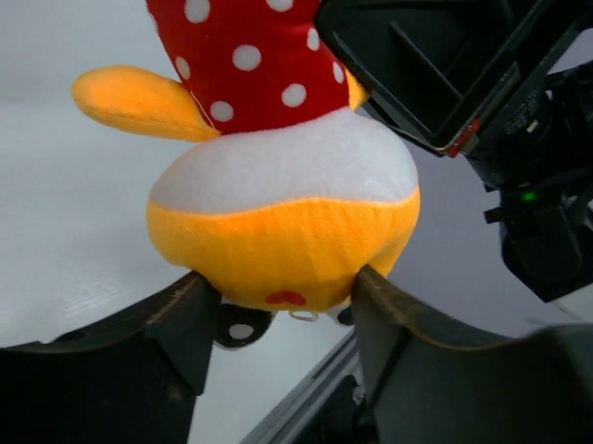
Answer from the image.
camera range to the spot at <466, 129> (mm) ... 170
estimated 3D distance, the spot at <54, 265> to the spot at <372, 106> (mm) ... 337
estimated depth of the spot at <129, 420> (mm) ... 71
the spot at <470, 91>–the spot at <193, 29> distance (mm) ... 126
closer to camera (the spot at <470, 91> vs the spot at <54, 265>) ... spot at <470, 91>
